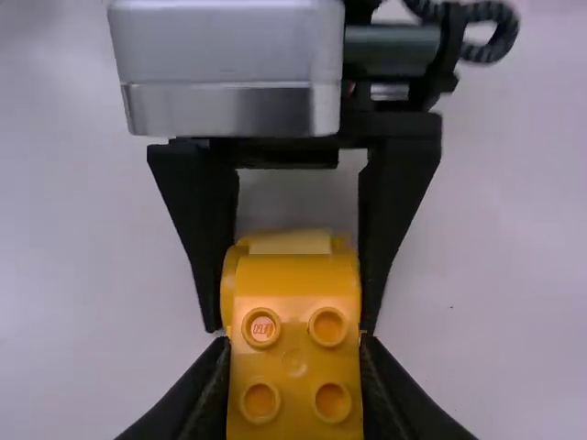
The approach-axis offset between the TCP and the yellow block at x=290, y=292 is 0.6 cm.
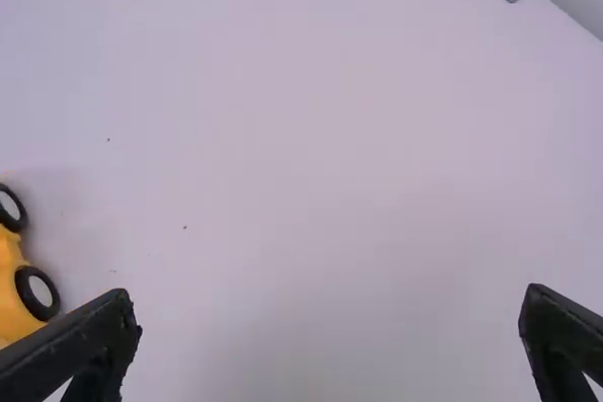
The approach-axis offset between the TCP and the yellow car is 5.9 cm.
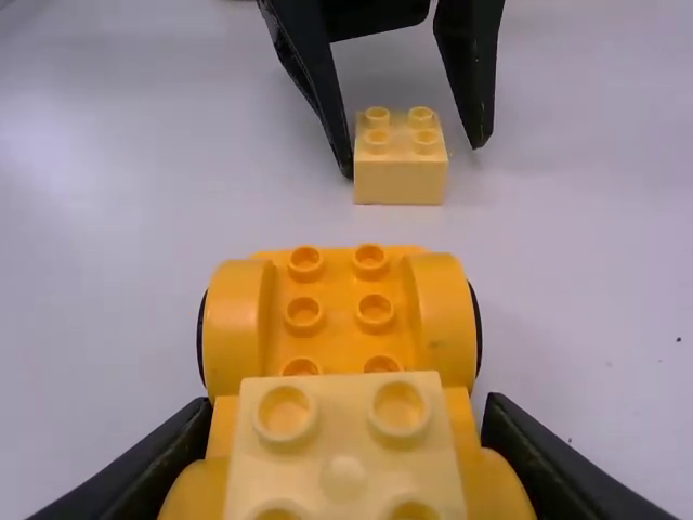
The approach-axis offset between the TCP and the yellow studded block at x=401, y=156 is 7.7 cm.
